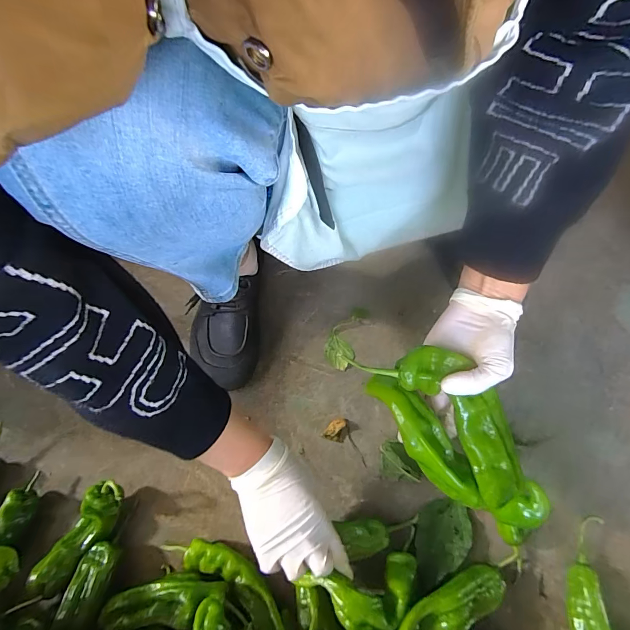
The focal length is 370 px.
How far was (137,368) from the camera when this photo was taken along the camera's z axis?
27.9cm

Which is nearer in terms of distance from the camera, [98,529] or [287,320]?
[98,529]

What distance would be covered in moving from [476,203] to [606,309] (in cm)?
25.8

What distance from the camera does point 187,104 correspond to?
0.527 ft

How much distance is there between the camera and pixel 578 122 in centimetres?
26.7

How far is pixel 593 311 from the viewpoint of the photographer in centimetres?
58.0

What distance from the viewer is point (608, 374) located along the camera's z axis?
0.531 m

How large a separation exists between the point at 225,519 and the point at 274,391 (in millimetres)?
171

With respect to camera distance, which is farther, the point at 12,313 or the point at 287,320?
the point at 287,320

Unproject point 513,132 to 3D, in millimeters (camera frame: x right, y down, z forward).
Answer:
(151, -139, 284)

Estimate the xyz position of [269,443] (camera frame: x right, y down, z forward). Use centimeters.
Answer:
(-4.8, 13.4, 39.3)

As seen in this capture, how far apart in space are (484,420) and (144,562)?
0.421 metres

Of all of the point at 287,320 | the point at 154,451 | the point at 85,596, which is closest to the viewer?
the point at 85,596

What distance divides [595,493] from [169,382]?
1.728 ft

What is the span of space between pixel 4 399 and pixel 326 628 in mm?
523

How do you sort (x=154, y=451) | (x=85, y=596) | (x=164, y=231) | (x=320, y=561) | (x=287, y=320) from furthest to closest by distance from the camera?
(x=287, y=320), (x=154, y=451), (x=85, y=596), (x=320, y=561), (x=164, y=231)

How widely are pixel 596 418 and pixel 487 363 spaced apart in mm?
300

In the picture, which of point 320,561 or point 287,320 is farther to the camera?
point 287,320

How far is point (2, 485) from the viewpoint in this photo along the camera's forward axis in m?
0.494

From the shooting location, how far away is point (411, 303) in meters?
0.587

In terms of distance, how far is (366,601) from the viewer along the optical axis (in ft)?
1.216

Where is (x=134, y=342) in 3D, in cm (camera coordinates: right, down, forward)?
(-13.3, 2.0, 27.6)

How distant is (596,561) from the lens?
0.438 meters
